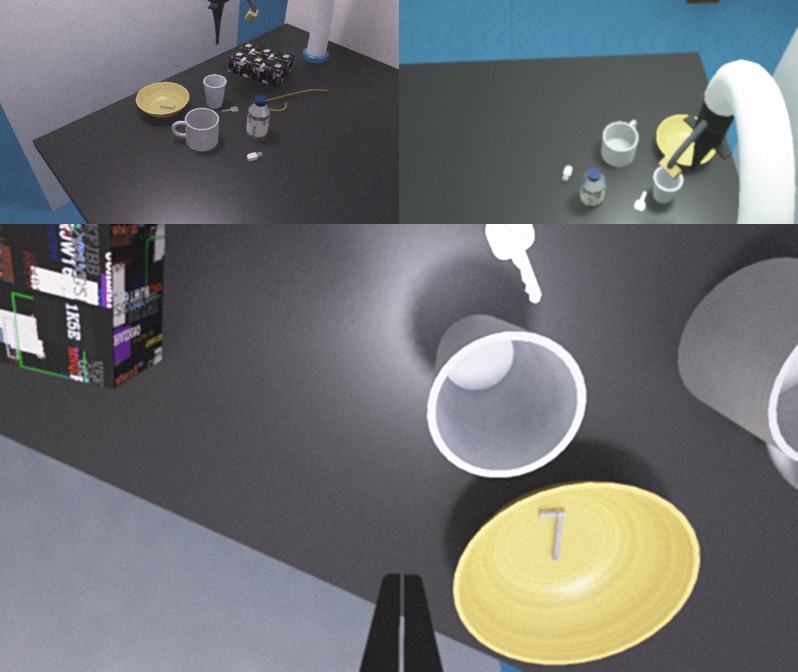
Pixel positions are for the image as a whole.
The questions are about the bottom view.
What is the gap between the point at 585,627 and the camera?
33.8 centimetres

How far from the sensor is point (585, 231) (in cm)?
23.8

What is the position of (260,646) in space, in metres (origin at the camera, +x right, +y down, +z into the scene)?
(-0.190, 0.272, 0.622)

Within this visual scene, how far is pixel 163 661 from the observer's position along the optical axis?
0.54m

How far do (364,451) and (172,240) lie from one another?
6.29 inches

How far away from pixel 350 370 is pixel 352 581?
0.17m

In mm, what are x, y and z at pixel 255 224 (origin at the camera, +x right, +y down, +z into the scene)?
(-75, -117, 238)

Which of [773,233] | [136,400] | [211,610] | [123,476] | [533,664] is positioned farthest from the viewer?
[211,610]

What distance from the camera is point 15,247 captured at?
0.640ft

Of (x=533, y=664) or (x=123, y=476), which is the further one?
(x=533, y=664)

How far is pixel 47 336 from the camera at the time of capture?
0.698 feet

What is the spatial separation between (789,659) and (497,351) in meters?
0.39

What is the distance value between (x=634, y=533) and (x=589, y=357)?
0.433 ft

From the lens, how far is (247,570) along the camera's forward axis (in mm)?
711

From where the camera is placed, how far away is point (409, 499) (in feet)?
1.04

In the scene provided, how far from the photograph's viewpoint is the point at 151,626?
0.56 m

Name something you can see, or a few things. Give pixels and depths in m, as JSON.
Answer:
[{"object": "bowl", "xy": [591, 579], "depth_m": 0.343}, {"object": "cup", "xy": [502, 397], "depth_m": 0.259}, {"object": "hex key", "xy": [556, 529], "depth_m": 0.318}]

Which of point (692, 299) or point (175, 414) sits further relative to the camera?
point (175, 414)
